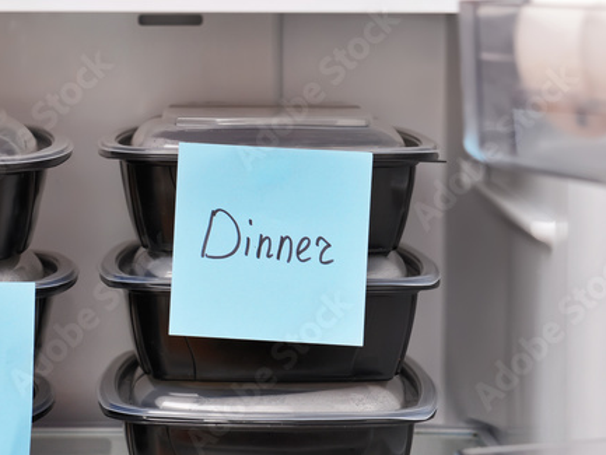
The black food container seen at <269, 356> — depth? No need to be exact. Reply in plain English. -> Estimated at 65 cm.
